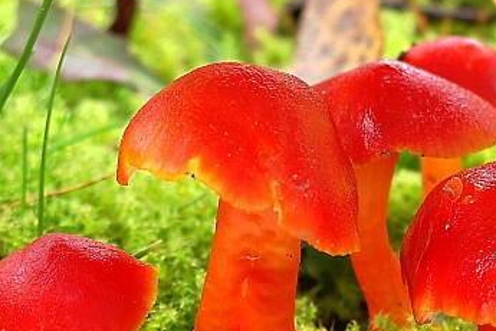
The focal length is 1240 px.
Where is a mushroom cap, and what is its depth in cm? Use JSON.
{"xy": [250, 148], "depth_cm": 14.8}
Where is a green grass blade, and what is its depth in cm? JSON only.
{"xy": [46, 141], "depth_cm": 18.3}
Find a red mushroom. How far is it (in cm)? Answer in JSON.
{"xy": [253, 232], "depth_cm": 16.2}
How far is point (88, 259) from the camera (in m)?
0.157
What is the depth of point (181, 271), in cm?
20.4
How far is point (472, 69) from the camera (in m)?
0.197
